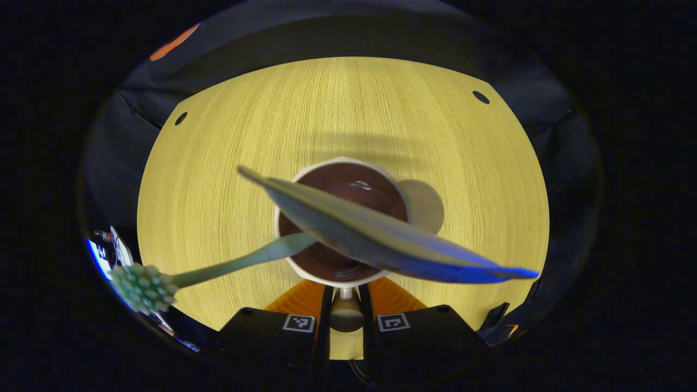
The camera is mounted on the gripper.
Query: Please tell me the depth of point [339, 117] as seen from the camera.
Result: About 21.4 cm.
Query: Find the distance between point [470, 114] and the camera.
Result: Its depth is about 20.2 cm.
Query: Using depth, how far is point [460, 110] from point [370, 91]?
Result: That's roughly 15.1 cm.
Query: Estimate the camera's range to point [237, 97].
Result: Close to 23.6 cm.
Query: Compare point [315, 83] with point [486, 193]: which one is closer to the camera?
Result: Point [486, 193], I think.
Query: What's the distance to point [370, 91] from the camera position?
Result: It's roughly 21.6 cm from the lens.
